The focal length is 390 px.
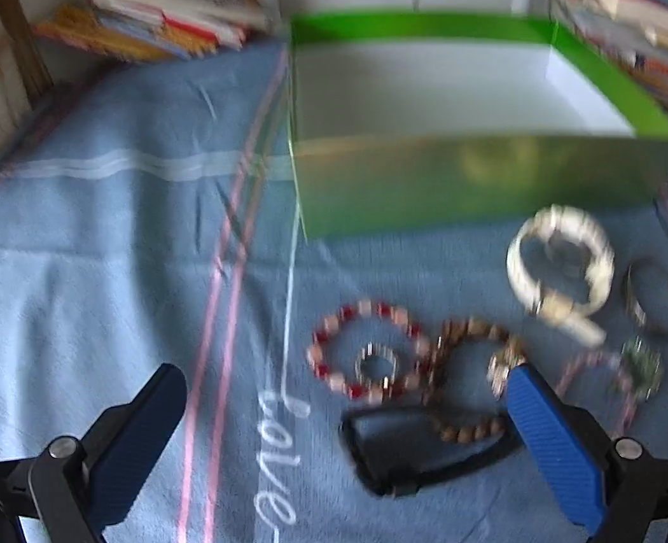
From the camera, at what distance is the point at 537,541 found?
13.1 centimetres

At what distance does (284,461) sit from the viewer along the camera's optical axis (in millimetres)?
166

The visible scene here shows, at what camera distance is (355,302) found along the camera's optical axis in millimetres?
213

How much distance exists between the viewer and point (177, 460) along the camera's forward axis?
0.165 meters

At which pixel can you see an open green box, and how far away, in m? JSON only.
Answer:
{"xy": [473, 182], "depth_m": 0.204}

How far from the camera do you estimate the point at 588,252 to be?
0.191 metres

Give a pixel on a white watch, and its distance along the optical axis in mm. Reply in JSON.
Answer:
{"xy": [562, 265], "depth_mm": 216}

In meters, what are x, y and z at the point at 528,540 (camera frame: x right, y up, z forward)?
(0.088, -0.126, 0.132)

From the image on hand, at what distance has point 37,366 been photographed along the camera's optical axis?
19.5cm

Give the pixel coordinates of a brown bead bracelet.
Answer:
[473, 360]

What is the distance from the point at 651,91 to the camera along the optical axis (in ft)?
0.990

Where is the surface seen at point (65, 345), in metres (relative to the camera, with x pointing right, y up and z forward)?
(-0.172, -0.049, 0.205)

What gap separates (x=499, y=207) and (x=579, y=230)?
55mm

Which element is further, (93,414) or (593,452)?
(93,414)

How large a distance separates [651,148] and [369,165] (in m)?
0.192

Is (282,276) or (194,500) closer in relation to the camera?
(194,500)

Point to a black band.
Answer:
[422, 449]

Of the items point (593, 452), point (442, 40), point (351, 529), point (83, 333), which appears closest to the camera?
point (593, 452)

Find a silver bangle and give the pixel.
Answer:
(657,296)

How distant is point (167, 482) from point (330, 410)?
9.0 cm

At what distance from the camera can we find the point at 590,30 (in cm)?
26.6

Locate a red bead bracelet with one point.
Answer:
(364, 354)

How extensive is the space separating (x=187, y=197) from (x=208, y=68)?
20.7 cm
